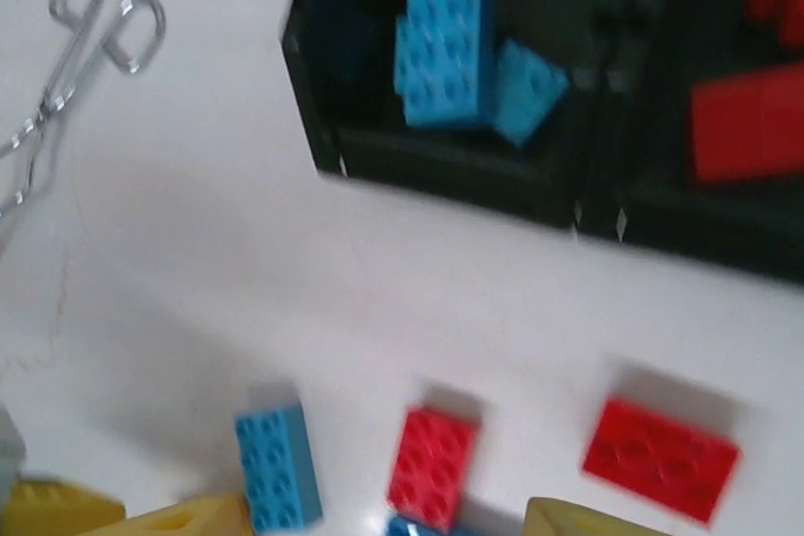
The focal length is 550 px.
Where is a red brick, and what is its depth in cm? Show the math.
Location: (433, 467)
Edge pixels: (418, 519), (445, 411)
Apparent span = sqrt((445 - 418)**2 + (519 - 411)**2) = 111 px
Physical span ~ 5.0 cm
Distance from the camera = focal length * physical span / apparent span = 550 * 5.0 / 111 = 24.8 cm
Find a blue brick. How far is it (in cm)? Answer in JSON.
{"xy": [278, 467], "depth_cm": 27.8}
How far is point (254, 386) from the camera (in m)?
0.308
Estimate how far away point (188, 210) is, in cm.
33.1
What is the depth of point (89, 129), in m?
0.370
